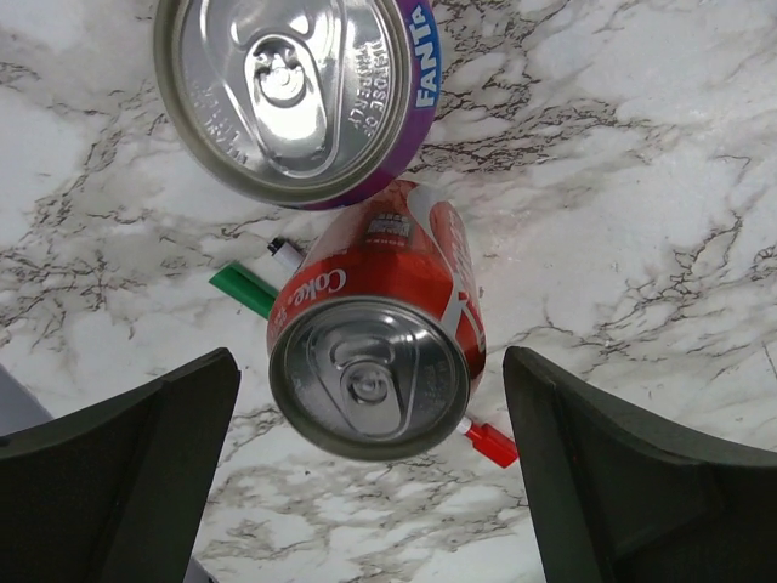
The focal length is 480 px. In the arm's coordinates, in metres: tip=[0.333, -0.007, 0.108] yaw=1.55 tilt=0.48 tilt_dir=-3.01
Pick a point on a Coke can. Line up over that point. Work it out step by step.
Coke can: pixel (376, 337)
Going straight down, the gripper lands at: (369, 357)
Error right in the picture ~ 0.005 m
Error up in the picture ~ 0.019 m
Picture right, in the arm's axes = (cos(yaw), sin(yaw)) = (cos(1.55), sin(1.55)) = (0.021, 1.000)
Picture up, in the arm's axes = (-sin(yaw), cos(yaw)) = (-1.000, 0.021)
Move = error right * picture right + error up * picture up = 0.005 * (0.021, 1.000) + 0.019 * (-1.000, 0.021) = (-0.019, 0.005) m
Target = tip + move = (0.333, -0.007) + (-0.019, 0.005) = (0.314, -0.002) m
Distance to move = sqrt((-0.019)**2 + 0.005**2) = 0.01965 m
Lined up to begin with (within 0.02 m)? 0.01965 < 0.02, so yes
